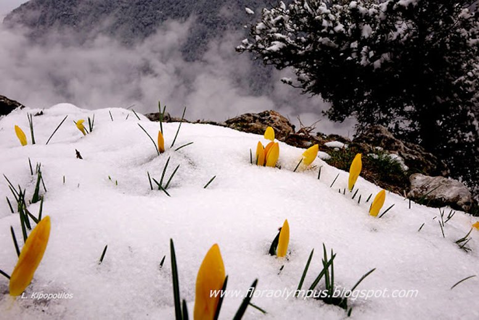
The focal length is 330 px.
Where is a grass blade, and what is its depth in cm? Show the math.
Position in the image: (304, 273)
Edge pixels: (296, 296), (313, 248)
Span in the image = √((313 - 296)² + (296 - 248)²) = 51 px
Actual span ≈ 3.4 cm
Depth = focal length × actual span / span in the image = 330 × 3.4 / 51 = 22.0 cm
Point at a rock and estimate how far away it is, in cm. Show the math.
Position in the image: (402, 150)
Edge pixels: (360, 134), (448, 172)
Span in the image = √((448 - 360)² + (172 - 134)²) = 96 px
Actual span ≈ 33.5 cm
Depth = focal length × actual span / span in the image = 330 × 33.5 / 96 = 115.2 cm
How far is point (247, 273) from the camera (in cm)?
23.6
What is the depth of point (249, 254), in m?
0.255
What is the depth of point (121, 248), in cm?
23.3
